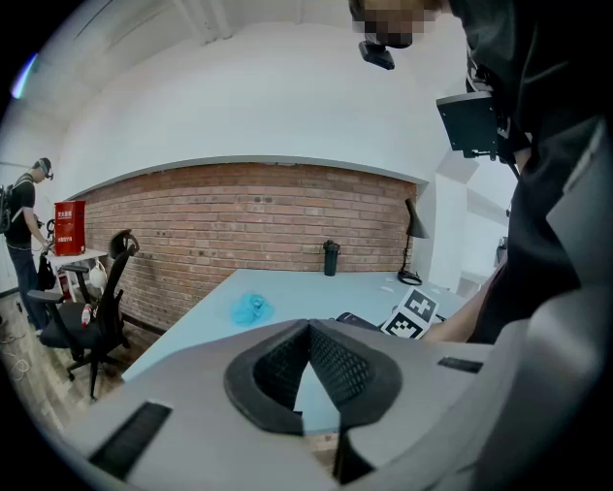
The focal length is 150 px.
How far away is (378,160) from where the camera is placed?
0.741m

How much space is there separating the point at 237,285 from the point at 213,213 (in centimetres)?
50.6

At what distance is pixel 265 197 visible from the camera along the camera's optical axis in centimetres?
85.0

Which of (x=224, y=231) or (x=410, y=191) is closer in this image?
(x=224, y=231)

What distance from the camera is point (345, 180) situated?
0.880 meters

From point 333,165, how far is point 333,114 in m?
0.311

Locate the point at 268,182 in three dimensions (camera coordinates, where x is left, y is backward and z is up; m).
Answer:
(0.234, -0.840, 0.383)

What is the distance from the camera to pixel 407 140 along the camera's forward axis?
73.4 cm

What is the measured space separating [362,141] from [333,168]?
24.2 cm

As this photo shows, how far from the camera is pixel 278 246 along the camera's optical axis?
0.896m

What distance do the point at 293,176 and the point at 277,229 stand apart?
0.344 m

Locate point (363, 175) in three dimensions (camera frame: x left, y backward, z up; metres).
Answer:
(-0.377, -0.884, 0.469)

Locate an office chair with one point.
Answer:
(111, 296)

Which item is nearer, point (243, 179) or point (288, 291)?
point (288, 291)

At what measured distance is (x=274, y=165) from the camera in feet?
2.713

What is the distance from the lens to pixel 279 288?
660 millimetres

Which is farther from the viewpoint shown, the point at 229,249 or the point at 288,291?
the point at 229,249

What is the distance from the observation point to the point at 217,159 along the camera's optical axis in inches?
27.53
